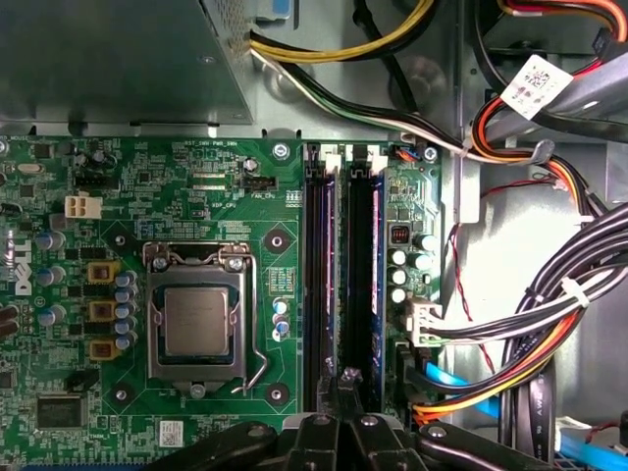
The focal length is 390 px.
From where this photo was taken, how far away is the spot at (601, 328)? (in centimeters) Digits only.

21.4

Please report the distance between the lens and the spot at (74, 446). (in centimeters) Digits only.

18.7

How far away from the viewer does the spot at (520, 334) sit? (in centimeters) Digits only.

14.4

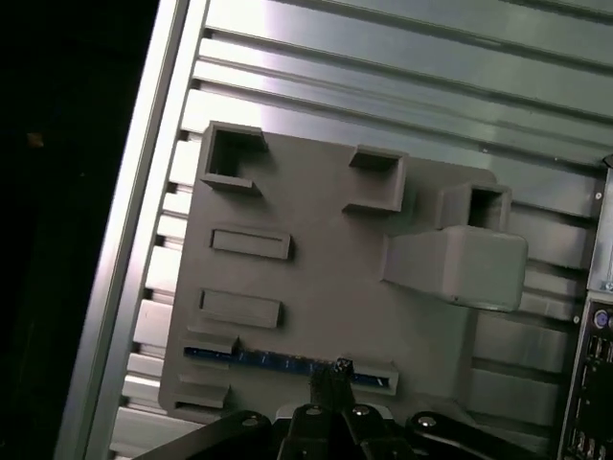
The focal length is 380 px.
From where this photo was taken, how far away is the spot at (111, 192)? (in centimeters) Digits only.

104.1

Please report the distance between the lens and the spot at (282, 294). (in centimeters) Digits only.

27.0

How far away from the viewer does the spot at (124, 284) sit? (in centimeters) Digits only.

27.4

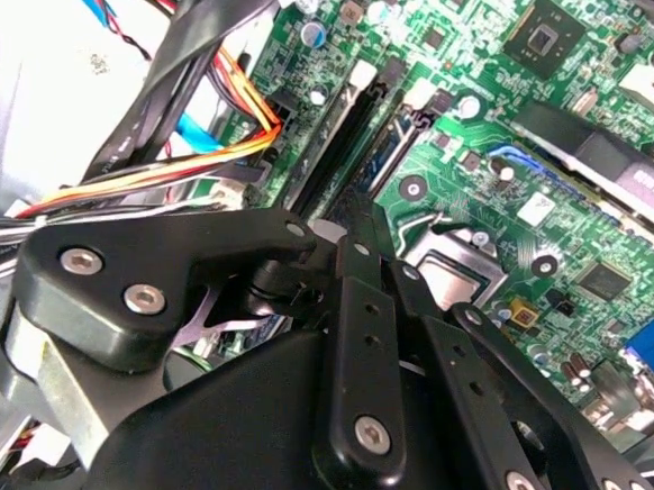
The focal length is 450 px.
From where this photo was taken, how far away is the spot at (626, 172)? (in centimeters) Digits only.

11.2

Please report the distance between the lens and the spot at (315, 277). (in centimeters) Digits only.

11.6

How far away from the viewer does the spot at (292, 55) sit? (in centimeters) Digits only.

16.5

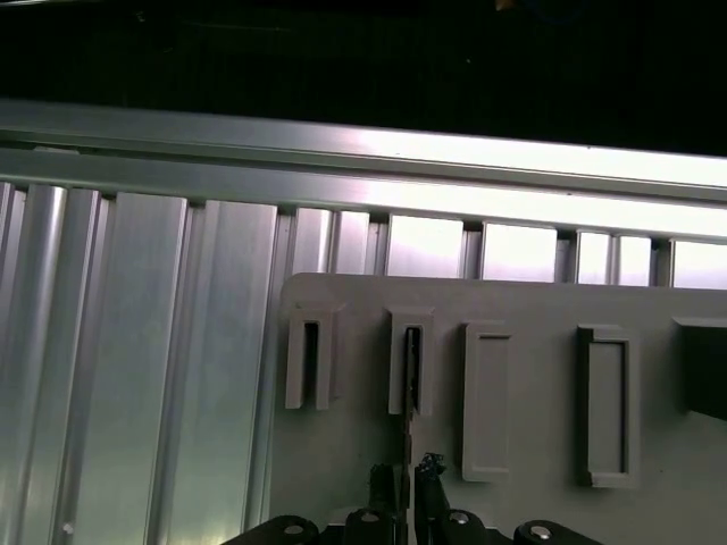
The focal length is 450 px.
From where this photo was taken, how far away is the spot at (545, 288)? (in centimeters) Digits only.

18.1

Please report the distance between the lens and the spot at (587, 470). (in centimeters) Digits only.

16.7

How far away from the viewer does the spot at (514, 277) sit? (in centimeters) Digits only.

18.6

